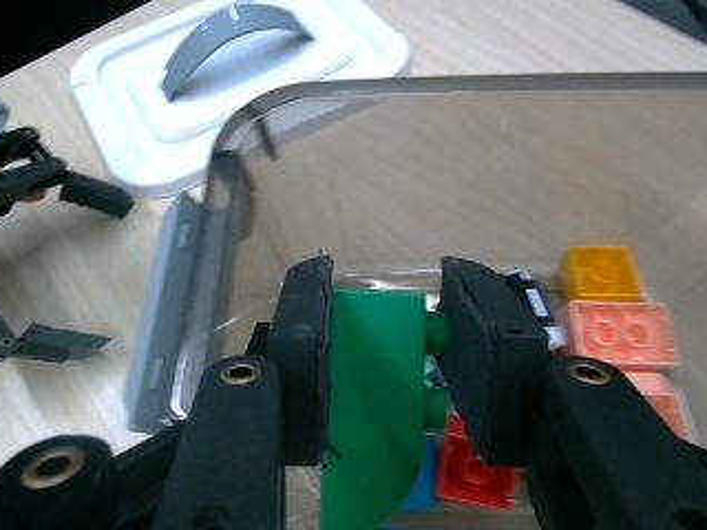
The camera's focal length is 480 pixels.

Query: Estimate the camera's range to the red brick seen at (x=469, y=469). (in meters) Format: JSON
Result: {"answer_m": 0.206}
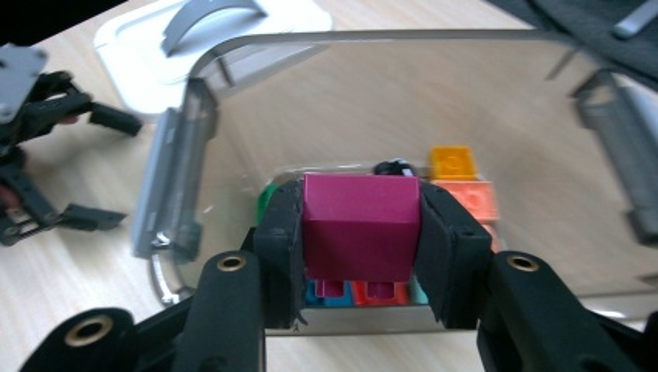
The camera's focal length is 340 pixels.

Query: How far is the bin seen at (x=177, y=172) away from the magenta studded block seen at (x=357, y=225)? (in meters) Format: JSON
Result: {"answer_m": 0.108}
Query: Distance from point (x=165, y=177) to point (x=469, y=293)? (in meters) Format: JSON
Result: {"answer_m": 0.149}
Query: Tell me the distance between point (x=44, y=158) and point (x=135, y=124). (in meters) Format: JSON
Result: {"answer_m": 0.090}
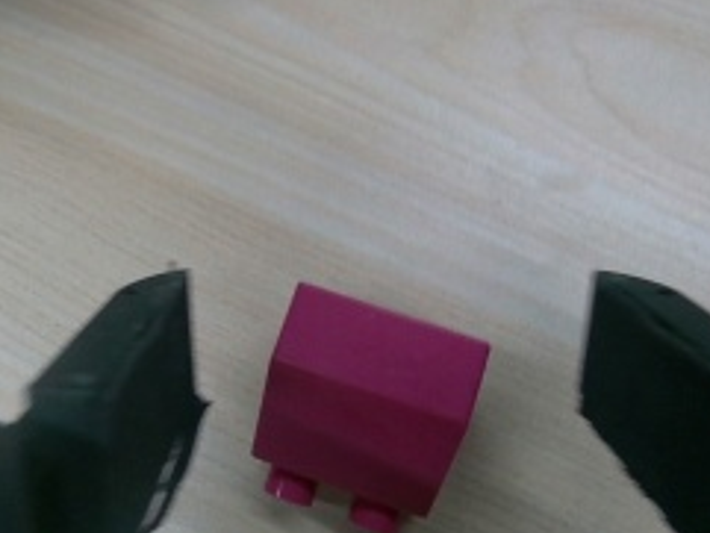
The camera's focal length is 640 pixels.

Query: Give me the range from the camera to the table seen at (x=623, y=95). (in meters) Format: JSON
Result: {"answer_m": 0.148}
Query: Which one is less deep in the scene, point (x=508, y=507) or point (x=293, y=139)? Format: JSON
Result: {"answer": "point (x=508, y=507)"}
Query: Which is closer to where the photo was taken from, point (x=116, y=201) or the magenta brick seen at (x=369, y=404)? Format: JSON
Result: {"answer": "magenta brick seen at (x=369, y=404)"}
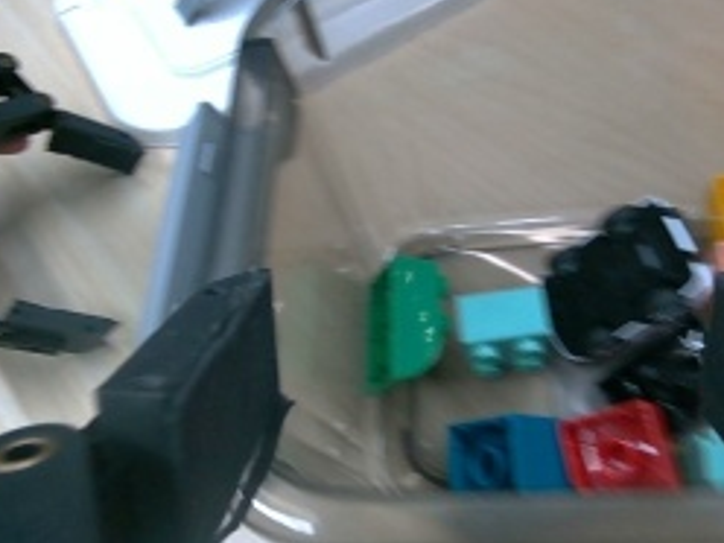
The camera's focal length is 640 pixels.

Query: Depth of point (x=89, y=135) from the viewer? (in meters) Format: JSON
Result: {"answer_m": 0.311}
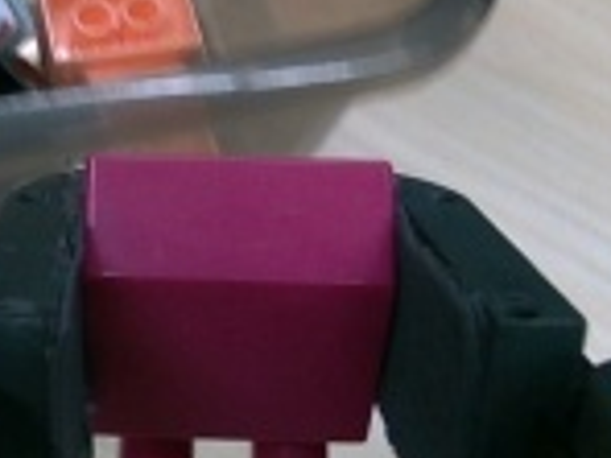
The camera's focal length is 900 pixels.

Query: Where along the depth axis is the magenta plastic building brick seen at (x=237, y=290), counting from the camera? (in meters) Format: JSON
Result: {"answer_m": 0.093}
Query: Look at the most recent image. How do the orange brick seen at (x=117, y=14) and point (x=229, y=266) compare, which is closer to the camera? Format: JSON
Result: {"answer": "point (x=229, y=266)"}
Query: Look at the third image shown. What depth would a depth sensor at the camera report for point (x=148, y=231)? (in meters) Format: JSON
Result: {"answer_m": 0.138}
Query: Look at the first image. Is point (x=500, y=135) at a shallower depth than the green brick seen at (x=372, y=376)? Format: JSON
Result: {"answer": false}
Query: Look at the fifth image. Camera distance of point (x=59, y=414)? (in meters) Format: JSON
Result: {"answer_m": 0.078}
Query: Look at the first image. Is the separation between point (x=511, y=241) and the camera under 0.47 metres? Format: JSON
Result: {"answer": true}
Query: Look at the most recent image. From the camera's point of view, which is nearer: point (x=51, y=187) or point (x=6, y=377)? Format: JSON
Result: {"answer": "point (x=6, y=377)"}
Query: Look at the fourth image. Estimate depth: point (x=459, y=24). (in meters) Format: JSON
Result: {"answer_m": 0.199}
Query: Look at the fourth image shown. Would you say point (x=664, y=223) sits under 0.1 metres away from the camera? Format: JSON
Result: {"answer": false}
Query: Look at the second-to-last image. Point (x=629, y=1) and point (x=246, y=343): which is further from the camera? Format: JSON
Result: {"answer": "point (x=629, y=1)"}
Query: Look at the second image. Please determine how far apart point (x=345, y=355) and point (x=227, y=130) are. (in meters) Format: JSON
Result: {"answer_m": 0.174}
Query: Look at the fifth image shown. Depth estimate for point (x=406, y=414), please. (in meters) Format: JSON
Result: {"answer_m": 0.095}
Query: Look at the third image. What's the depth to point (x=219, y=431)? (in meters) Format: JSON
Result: {"answer_m": 0.127}
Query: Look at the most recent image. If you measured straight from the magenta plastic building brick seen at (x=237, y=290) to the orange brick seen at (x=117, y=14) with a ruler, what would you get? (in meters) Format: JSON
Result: {"answer_m": 0.210}
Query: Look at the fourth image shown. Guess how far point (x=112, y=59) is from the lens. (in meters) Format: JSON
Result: {"answer_m": 0.366}
